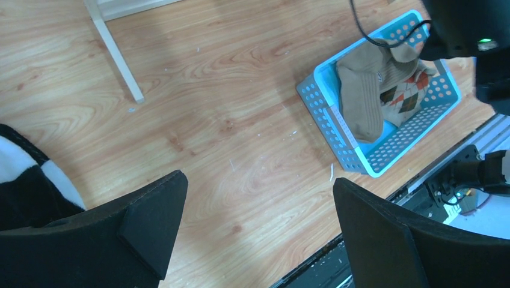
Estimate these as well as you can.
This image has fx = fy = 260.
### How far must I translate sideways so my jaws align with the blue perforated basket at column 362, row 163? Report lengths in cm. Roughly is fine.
17 centimeters to the right.

